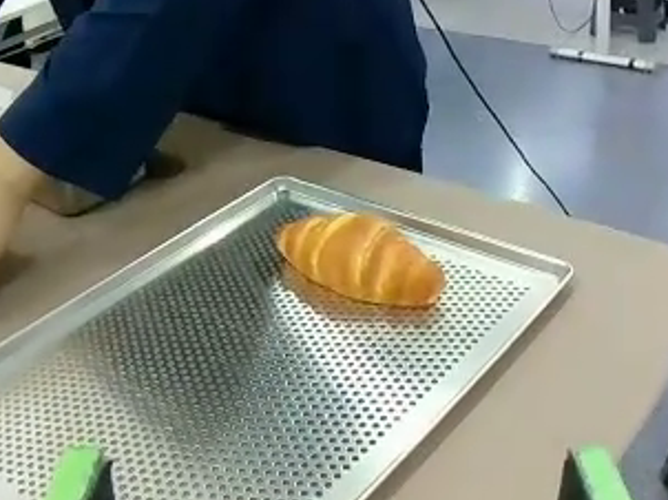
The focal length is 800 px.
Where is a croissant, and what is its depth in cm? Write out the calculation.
Location: (361, 257)
Edges: (348, 297), (374, 217)
Span in the image = √((374 - 348)² + (297 - 217)²) = 84 px
True span ≈ 6.2 cm
Distance from the camera = focal length · true span / span in the image = 800 · 6.2 / 84 = 59.0 cm
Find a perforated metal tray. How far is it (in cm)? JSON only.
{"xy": [253, 401], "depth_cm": 50.7}
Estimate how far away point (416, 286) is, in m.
0.558
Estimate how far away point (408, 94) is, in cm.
86.9
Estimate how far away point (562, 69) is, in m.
3.338
